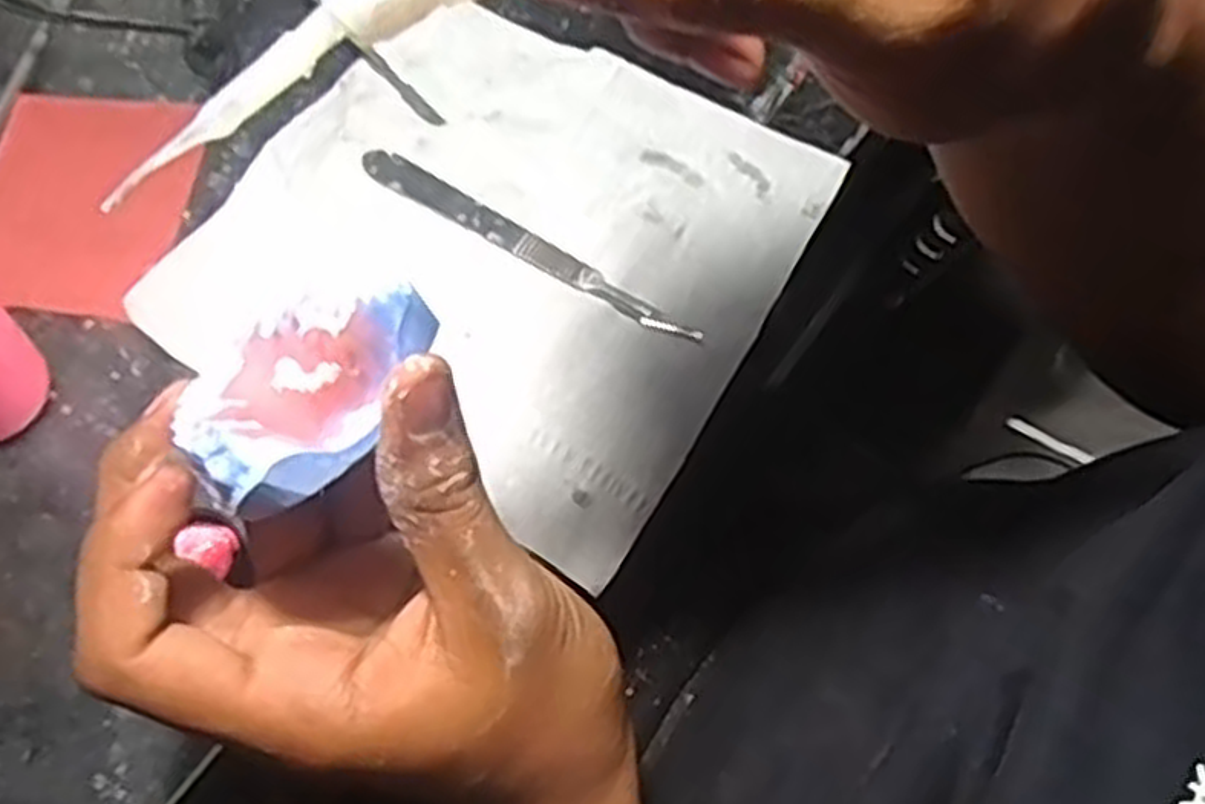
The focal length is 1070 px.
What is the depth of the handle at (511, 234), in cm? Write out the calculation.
Edge pixels: (362, 155), (701, 339)
True span ~ 13.3 cm
Apparent span = sqrt((701 - 362)**2 + (339 - 155)**2) = 386 px
Distance = focal length * true span / apparent span = 1070 * 13.3 / 386 = 36.9 cm
